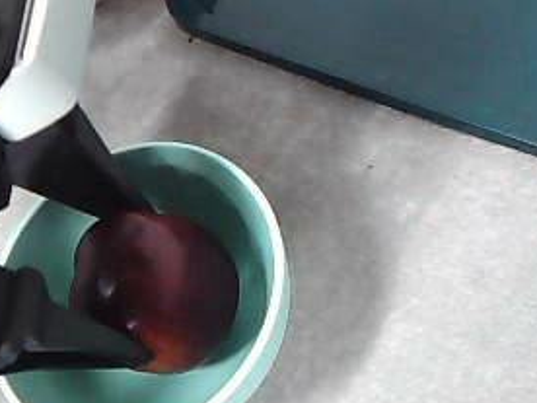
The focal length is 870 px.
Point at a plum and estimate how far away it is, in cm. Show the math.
Position in the image: (156, 277)
Edges: (93, 224), (221, 344)
Apparent span = sqrt((221 - 93)^2 + (344 - 224)^2) = 175 px
Actual span ≈ 6.4 cm
Distance from the camera = focal length * actual span / apparent span = 870 * 6.4 / 175 = 31.8 cm
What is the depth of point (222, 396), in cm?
28.8
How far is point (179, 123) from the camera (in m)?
0.411
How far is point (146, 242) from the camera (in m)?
0.303
